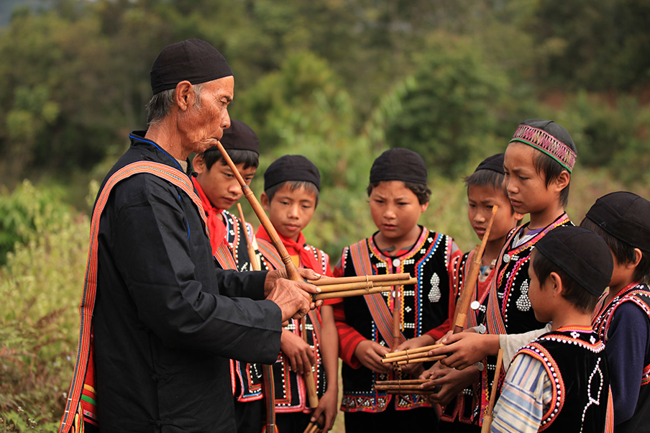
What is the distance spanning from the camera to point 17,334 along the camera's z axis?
12.4 feet

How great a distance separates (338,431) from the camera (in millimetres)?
4594

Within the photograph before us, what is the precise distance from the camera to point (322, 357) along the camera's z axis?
3.05 metres

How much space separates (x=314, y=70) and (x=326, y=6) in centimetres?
1186

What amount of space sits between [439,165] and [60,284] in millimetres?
12921

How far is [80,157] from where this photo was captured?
98.1 ft

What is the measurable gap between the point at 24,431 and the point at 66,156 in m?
29.2

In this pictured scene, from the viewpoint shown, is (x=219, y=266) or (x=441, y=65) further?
(x=441, y=65)

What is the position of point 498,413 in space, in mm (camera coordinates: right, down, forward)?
(608, 689, 1964)

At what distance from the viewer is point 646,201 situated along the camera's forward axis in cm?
235

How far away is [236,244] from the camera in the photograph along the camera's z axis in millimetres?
2901

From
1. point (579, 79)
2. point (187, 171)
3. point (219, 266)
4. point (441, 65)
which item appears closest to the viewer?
point (187, 171)

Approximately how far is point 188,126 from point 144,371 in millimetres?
908

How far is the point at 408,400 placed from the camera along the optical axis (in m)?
2.95

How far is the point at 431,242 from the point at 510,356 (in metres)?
0.95

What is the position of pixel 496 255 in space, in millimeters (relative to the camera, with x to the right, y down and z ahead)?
(920, 210, 3003)

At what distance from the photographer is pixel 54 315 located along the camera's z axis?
166 inches

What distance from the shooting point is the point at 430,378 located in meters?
2.70

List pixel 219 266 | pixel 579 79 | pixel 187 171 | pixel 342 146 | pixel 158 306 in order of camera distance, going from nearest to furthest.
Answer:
pixel 158 306, pixel 187 171, pixel 219 266, pixel 342 146, pixel 579 79

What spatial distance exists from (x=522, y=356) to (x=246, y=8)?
115 feet

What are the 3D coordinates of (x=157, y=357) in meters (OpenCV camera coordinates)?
(-0.58, 0.49, 1.95)

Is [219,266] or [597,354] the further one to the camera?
[219,266]

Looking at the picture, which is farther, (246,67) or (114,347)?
(246,67)
